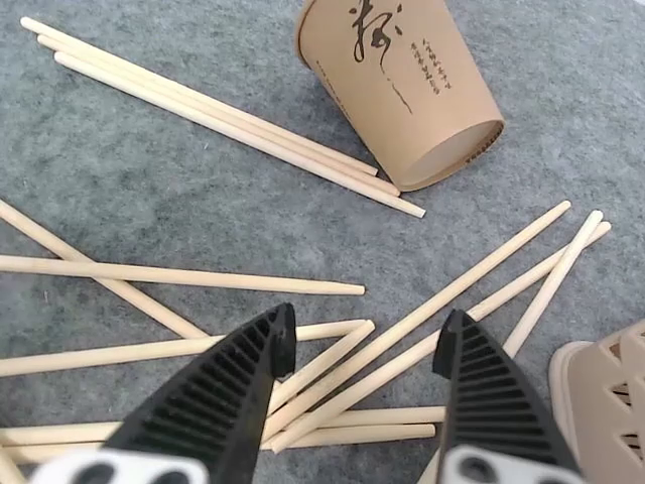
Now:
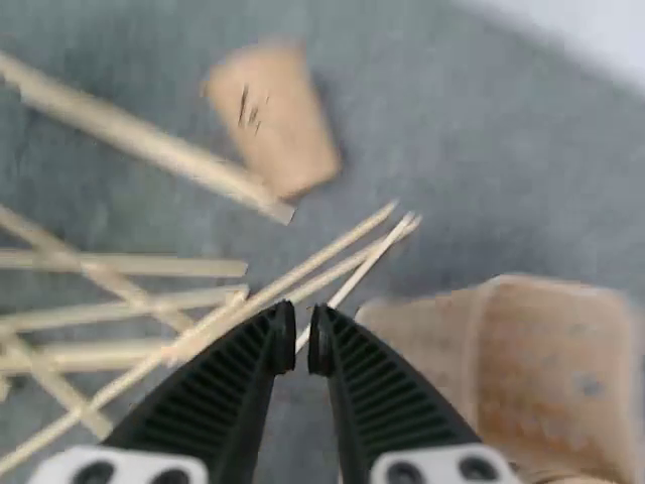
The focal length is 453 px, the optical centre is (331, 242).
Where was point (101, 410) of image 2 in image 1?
out of view
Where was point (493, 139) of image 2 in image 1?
out of view
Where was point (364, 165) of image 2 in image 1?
[510, 151]
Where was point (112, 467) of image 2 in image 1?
on the gripper
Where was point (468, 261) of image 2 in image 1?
out of view
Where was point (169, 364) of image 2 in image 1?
hidden
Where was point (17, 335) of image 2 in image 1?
out of view
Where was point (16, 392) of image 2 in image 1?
out of view
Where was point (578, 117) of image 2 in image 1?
out of view
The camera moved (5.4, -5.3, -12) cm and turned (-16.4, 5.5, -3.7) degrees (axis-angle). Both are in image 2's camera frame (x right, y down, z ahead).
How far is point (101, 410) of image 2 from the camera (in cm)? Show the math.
Match in image 1: out of view, so can't triangulate
Estimated depth ≈ 27.6 cm
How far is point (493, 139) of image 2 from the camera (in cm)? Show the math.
Match in image 1: out of view, so can't triangulate
Estimated depth ≈ 38.5 cm
